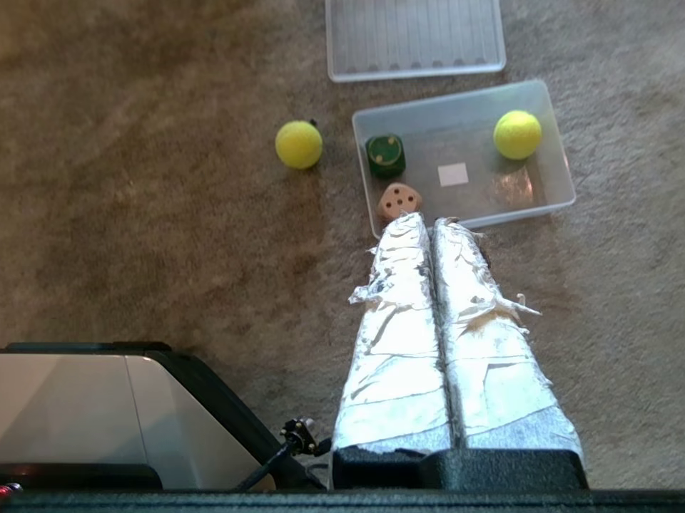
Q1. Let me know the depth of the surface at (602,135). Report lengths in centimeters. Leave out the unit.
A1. 64.5

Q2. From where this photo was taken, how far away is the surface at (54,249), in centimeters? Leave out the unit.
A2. 72.3

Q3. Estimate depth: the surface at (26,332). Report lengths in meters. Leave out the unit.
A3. 0.705

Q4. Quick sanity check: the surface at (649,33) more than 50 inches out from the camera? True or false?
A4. False.

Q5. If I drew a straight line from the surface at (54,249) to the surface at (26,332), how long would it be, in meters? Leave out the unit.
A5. 0.125

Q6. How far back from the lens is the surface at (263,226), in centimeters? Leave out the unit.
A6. 68.6

